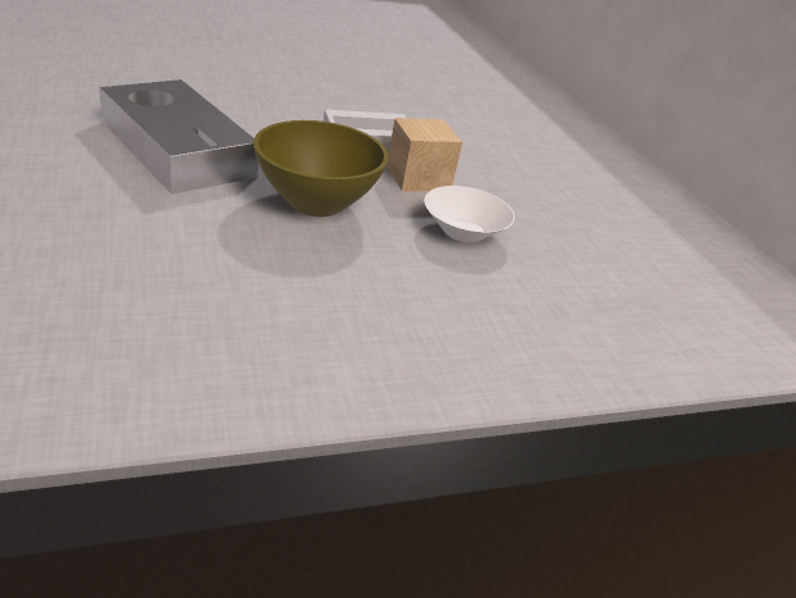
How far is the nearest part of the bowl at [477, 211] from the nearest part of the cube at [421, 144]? ~4 cm
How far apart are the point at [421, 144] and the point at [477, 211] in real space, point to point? ~8 cm
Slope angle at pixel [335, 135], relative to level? ~73°
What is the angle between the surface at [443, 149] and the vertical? ~1°
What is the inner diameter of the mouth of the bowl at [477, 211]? ~8 cm
